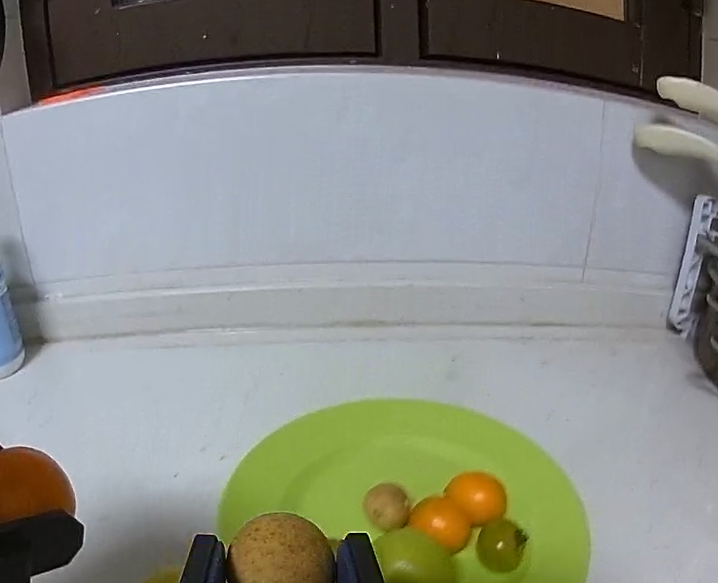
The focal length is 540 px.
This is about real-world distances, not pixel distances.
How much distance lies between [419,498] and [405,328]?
9.47 inches

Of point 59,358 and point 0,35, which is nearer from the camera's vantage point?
point 0,35

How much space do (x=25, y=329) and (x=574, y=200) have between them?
59.2 cm

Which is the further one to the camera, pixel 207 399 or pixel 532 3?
pixel 532 3

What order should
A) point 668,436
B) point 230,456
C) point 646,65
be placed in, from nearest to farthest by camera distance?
1. point 230,456
2. point 668,436
3. point 646,65

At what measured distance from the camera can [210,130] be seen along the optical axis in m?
0.469

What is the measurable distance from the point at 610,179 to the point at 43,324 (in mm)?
613

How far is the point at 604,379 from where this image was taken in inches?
18.51

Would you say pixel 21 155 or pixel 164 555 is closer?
pixel 164 555

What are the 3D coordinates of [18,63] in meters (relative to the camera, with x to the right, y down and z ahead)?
(-0.335, -0.260, 0.453)

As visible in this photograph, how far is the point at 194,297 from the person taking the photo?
0.516 meters

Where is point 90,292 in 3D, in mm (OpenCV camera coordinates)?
(-274, -7, 512)

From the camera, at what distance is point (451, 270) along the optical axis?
546 millimetres

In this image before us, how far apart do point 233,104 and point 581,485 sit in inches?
16.51

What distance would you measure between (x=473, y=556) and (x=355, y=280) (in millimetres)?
312

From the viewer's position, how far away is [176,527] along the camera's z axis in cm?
29.5

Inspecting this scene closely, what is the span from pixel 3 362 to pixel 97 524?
0.244 meters

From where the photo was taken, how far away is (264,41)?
1.644ft

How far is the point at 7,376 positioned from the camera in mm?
447

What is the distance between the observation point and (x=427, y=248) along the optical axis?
536 millimetres

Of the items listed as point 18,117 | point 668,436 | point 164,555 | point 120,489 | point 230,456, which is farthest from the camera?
point 18,117

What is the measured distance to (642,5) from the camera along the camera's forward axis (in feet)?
1.668

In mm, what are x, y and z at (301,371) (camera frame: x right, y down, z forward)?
(-50, 69, 464)
